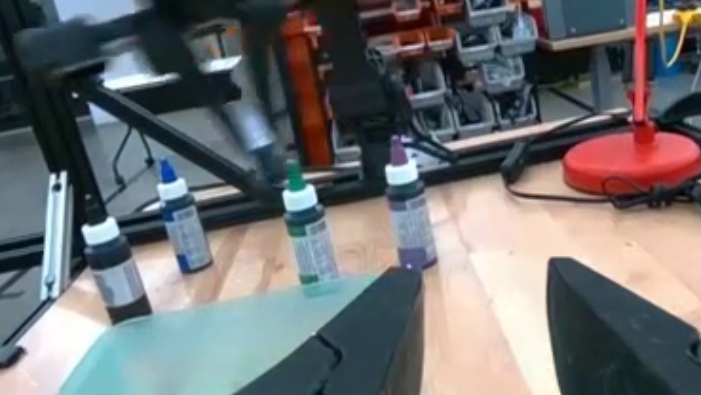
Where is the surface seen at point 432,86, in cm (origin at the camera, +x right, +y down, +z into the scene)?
(30.9, -41.6, 226.5)

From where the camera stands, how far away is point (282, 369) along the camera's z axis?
0.068 meters

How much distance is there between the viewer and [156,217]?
0.794 meters

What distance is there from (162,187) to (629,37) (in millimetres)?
1931

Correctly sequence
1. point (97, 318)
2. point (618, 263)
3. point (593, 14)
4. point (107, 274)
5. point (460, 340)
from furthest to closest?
point (593, 14), point (97, 318), point (107, 274), point (618, 263), point (460, 340)

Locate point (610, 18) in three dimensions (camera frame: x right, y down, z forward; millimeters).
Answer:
(942, -651, 2099)

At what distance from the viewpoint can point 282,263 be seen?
624 millimetres

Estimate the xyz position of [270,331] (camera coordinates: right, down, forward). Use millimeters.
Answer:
(-54, 93, 441)

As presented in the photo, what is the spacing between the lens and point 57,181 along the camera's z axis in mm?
723

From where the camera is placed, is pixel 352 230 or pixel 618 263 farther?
pixel 352 230

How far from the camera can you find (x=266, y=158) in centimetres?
37.6

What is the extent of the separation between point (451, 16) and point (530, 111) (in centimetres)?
46.2

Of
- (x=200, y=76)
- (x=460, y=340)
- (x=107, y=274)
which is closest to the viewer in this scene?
(x=200, y=76)

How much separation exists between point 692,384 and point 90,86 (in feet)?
2.404

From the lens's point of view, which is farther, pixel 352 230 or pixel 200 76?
pixel 352 230

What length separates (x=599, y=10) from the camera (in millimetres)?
2095

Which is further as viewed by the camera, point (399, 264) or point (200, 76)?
point (399, 264)

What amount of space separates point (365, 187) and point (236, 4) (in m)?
0.425

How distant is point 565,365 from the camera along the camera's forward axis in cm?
9.2

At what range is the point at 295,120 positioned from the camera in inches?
104.80

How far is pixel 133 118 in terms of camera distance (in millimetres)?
719

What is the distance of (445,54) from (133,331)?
6.332ft

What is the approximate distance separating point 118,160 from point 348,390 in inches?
157.49
